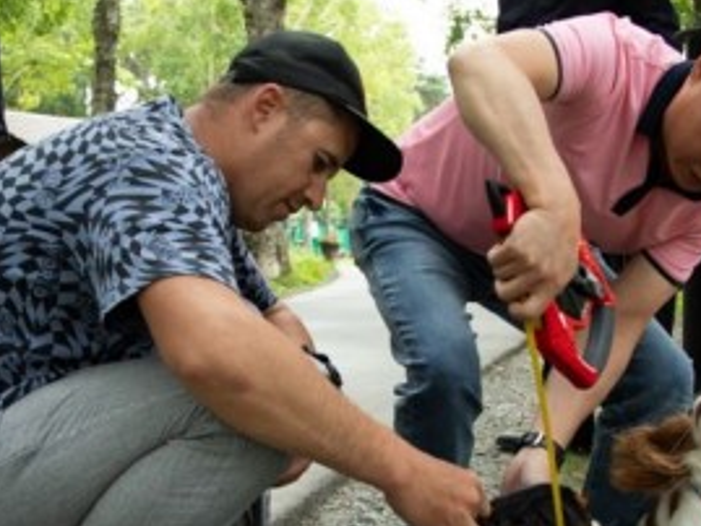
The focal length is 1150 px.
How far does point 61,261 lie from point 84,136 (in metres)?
0.24

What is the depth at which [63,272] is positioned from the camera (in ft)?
7.42

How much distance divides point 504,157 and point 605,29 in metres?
0.61

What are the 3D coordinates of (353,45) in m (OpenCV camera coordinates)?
(0.11, -7.73, 41.69)

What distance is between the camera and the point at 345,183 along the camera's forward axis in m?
55.6

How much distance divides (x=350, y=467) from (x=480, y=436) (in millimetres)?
4212

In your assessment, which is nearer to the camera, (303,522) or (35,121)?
(303,522)

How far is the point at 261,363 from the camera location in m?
1.96

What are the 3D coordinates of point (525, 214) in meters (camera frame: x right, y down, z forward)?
(0.34, -0.09, 2.27)

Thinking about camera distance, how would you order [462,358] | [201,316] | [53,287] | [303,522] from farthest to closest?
1. [303,522]
2. [462,358]
3. [53,287]
4. [201,316]

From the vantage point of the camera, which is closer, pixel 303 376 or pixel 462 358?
pixel 303 376

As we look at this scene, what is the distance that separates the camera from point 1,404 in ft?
7.59

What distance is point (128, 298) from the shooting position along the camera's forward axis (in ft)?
6.47

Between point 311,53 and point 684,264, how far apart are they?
1.32m

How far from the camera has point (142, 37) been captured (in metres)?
41.9

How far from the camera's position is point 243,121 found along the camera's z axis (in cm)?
229

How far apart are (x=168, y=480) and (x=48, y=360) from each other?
1.24 ft

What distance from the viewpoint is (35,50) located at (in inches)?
1250

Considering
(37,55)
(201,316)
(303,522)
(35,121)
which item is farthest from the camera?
(37,55)

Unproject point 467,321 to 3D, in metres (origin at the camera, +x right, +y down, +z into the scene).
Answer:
(0.30, 0.15, 2.89)

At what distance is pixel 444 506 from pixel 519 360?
7.29 m

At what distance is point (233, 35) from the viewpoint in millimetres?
40019

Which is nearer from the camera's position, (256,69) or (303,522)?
(256,69)
